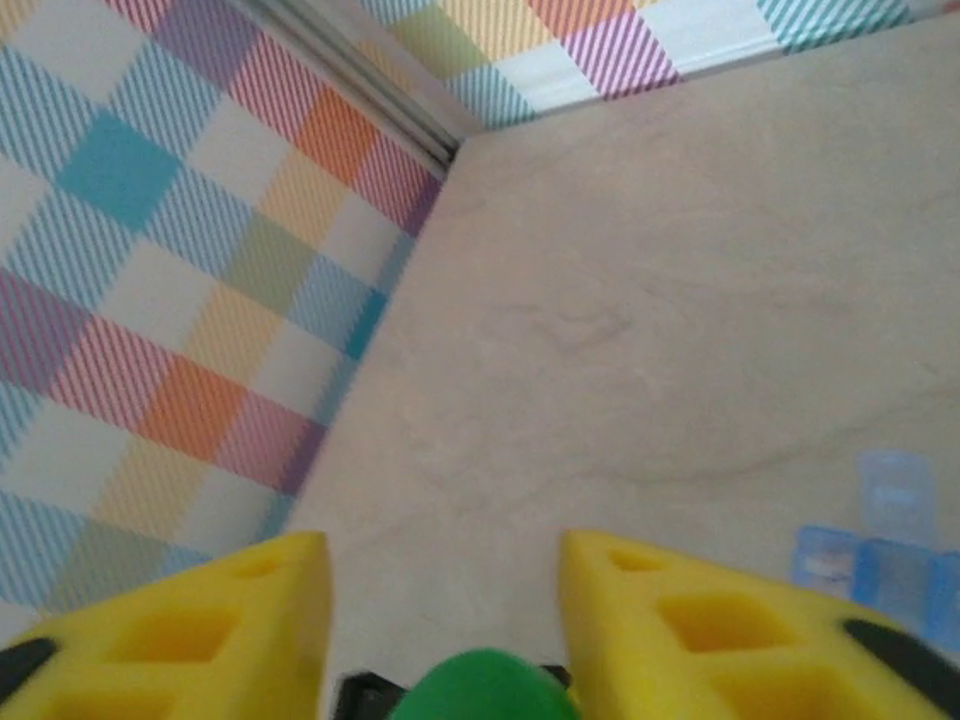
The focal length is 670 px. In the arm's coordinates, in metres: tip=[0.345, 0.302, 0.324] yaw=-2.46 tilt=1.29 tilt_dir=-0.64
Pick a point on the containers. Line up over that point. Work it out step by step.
Containers: pixel (896, 550)
Going straight down, the gripper lands: below the picture
Offset right in the picture ≈ 0.019 m
Offset up in the picture ≈ 0.087 m
Picture right, in the arm's axes = (cos(yaw), sin(yaw)) = (cos(-2.46), sin(-2.46)) = (-0.777, -0.630)
Picture up, in the arm's axes = (-sin(yaw), cos(yaw)) = (0.630, -0.777)
Move = offset right * picture right + offset up * picture up = 0.019 * (-0.777, -0.630) + 0.087 * (0.630, -0.777) = (0.040, -0.080) m
Target = tip + move = (0.345, 0.302) + (0.040, -0.080) = (0.385, 0.222) m
Length of the move = sqrt(0.040^2 + (-0.080)^2) = 0.089 m
Lined up already (within 0.02 m)? 0.089 >= 0.02, so no
